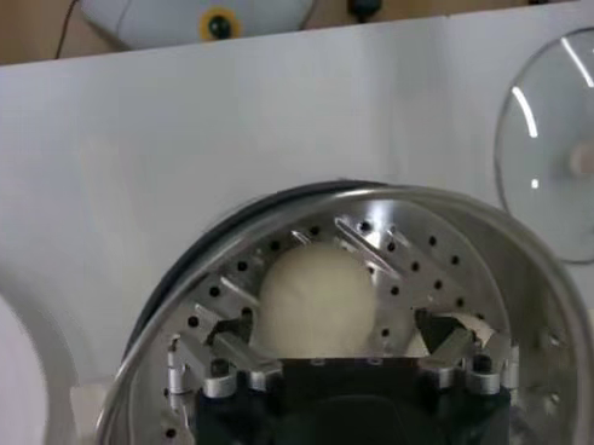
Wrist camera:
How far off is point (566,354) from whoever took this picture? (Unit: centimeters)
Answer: I'd say 25 centimetres.
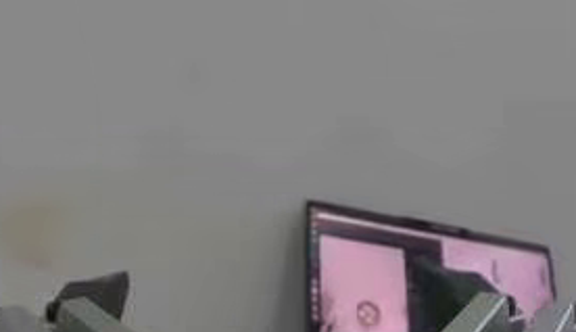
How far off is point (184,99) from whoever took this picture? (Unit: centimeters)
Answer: I'd say 72 centimetres.
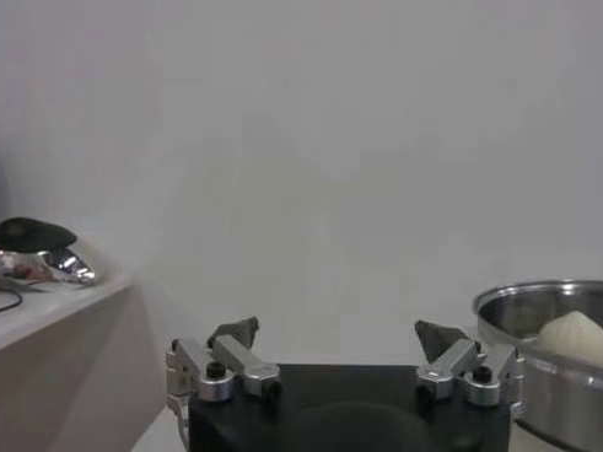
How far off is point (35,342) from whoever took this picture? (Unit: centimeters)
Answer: I'd say 76 centimetres.
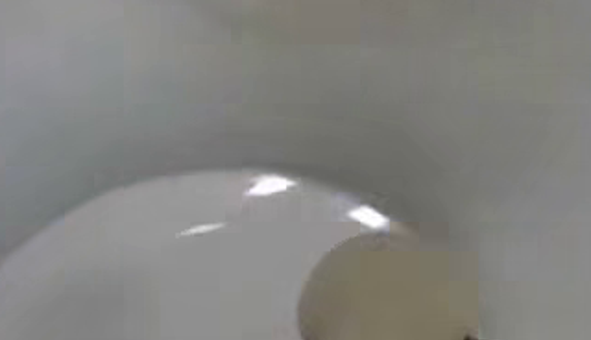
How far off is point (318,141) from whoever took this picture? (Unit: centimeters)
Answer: I'd say 37 centimetres.
